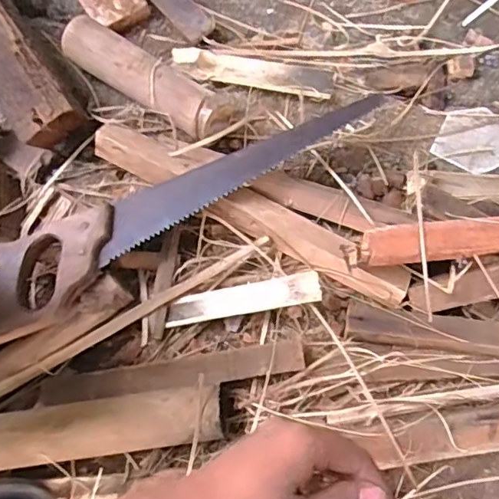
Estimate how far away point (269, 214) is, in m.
0.502
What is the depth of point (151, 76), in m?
0.523
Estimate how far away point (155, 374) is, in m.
0.488
